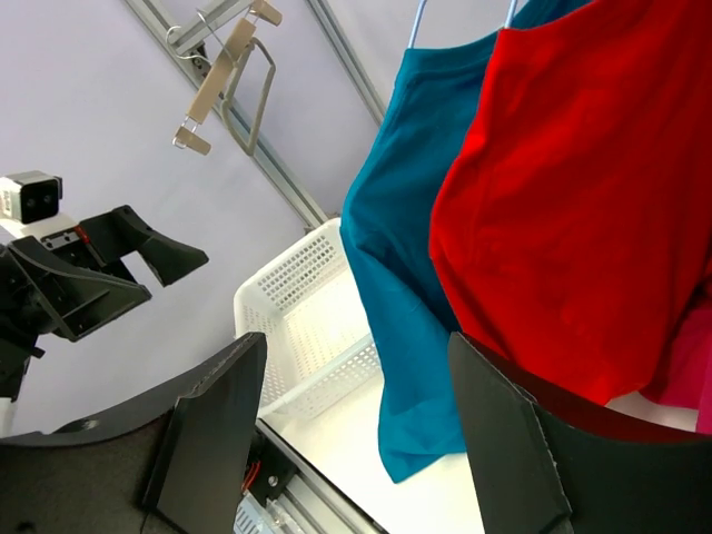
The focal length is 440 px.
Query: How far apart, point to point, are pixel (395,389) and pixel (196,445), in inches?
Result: Just about 14.0 in.
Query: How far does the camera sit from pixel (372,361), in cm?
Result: It's 62.6 cm away.
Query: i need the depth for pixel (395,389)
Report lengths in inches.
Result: Roughly 16.3 in from the viewpoint.
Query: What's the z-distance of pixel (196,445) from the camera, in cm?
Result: Looks like 7.2 cm.
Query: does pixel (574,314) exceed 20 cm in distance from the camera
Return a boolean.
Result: true
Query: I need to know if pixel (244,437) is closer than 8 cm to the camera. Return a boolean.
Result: false
